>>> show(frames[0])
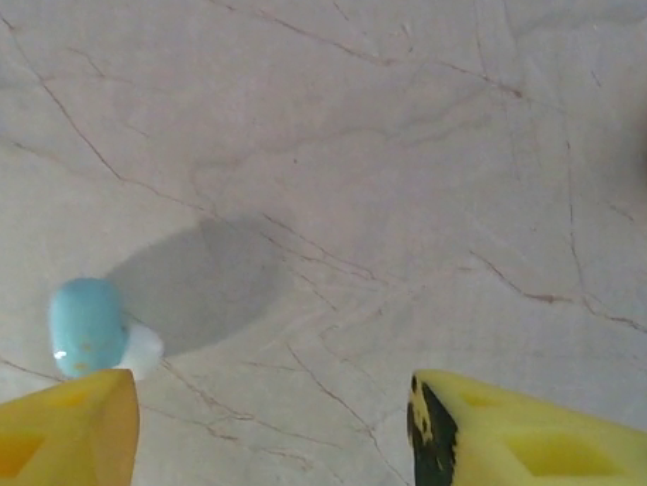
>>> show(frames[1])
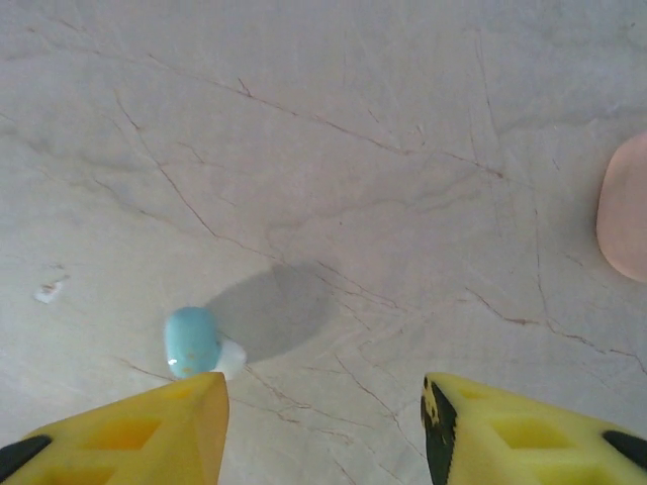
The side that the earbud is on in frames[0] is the left.
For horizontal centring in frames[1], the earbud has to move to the right.
